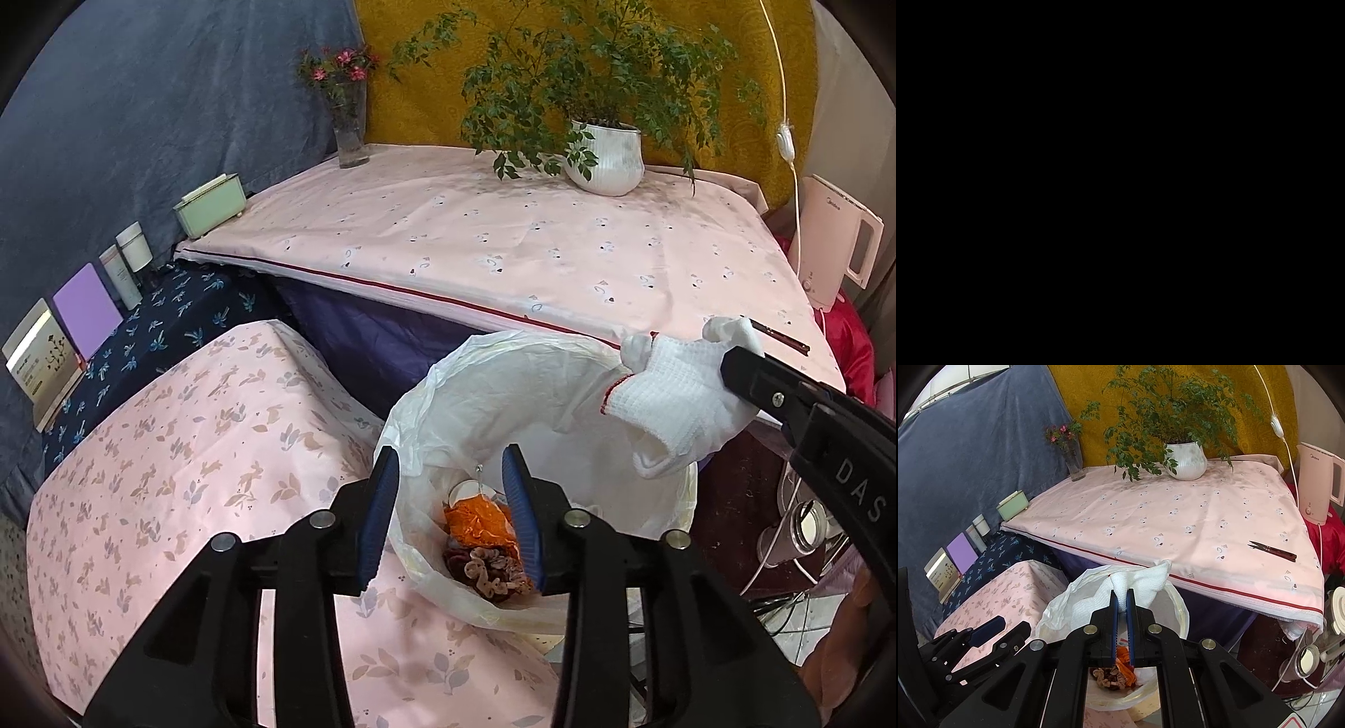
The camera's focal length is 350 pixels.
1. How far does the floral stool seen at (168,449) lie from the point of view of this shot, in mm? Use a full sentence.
The distance from the camera to the floral stool seen at (168,449) is 286 millimetres.
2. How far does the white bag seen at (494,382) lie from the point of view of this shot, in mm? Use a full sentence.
The distance from the camera to the white bag seen at (494,382) is 344 millimetres.
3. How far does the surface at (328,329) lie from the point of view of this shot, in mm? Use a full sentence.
The distance from the camera to the surface at (328,329) is 801 millimetres.
